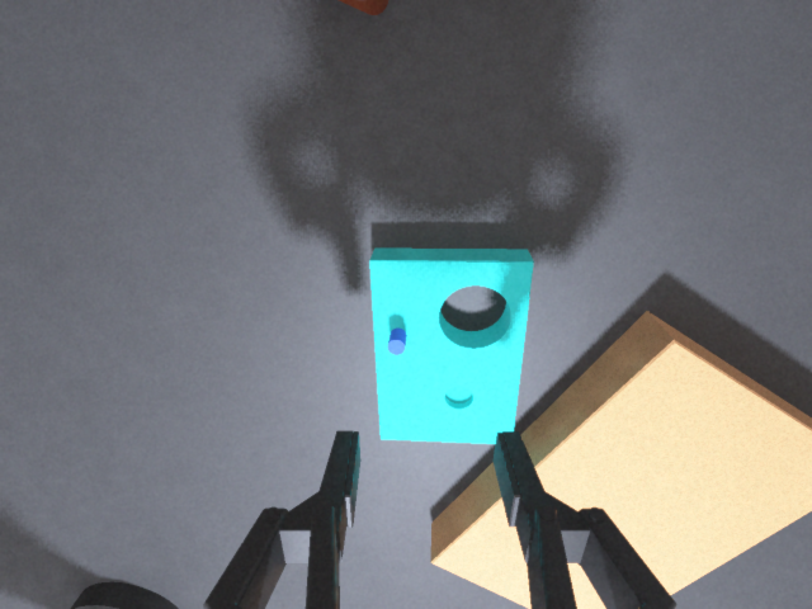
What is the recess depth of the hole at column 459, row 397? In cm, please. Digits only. 0.4
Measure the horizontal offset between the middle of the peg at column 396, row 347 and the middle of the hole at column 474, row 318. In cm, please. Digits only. 3.5
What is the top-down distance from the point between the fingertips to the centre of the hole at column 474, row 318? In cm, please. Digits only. 3.8
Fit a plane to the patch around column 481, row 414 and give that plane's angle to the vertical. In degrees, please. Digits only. 90
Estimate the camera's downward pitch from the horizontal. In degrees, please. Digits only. 63
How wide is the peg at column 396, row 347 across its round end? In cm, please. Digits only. 0.8
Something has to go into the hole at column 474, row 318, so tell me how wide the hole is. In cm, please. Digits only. 3.1
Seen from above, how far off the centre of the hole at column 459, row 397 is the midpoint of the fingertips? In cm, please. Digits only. 1.8
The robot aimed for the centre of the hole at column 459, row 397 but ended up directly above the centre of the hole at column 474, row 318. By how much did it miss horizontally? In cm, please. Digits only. 4.4
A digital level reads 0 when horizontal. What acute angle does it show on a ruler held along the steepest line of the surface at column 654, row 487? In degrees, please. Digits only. 0
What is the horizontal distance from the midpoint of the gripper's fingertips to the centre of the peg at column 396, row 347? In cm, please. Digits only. 2.8
